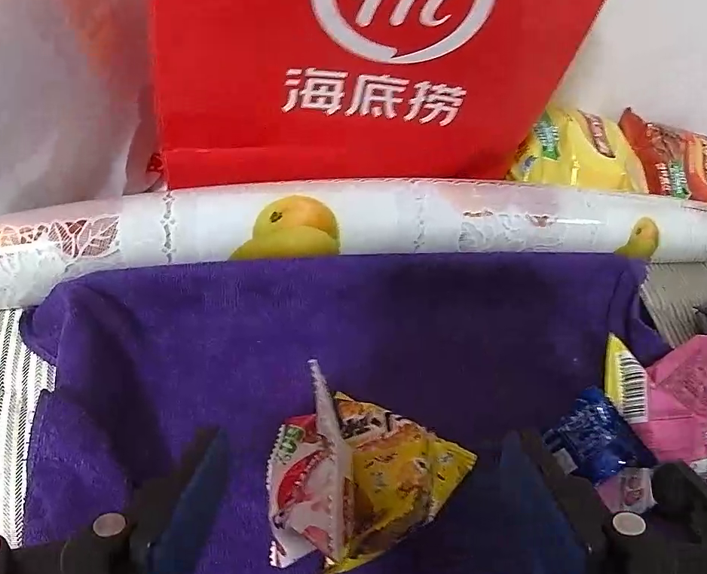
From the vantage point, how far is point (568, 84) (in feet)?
1.228

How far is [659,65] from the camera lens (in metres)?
0.360

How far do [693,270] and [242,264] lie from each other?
40.9 cm

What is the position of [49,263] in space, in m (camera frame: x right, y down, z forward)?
(-0.141, -0.013, 0.181)

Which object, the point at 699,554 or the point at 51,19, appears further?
the point at 51,19

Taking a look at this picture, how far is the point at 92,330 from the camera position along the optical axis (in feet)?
0.590

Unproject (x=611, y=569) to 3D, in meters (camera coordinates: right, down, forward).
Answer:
(0.045, 0.049, 0.060)

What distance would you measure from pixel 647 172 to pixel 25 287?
1.648ft

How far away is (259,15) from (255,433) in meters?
0.188

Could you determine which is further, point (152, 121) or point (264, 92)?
point (152, 121)

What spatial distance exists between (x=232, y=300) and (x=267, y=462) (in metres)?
0.078

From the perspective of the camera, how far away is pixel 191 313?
0.215 m

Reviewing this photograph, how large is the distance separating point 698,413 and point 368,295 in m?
0.189

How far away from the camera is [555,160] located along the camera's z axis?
0.320 m

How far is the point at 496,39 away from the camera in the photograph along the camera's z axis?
0.204 metres

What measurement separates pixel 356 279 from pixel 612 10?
0.337 metres

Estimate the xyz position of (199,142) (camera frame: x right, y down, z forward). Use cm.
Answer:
(-8.3, -7.9, 23.3)

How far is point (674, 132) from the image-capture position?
1.270 ft

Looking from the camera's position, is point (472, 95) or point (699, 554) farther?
point (472, 95)

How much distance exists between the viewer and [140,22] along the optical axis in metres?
0.215

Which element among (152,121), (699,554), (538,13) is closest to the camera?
(699,554)

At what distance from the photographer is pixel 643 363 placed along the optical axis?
0.241 m

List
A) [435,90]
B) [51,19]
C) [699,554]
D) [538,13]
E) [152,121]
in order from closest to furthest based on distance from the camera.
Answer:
[699,554]
[51,19]
[538,13]
[435,90]
[152,121]
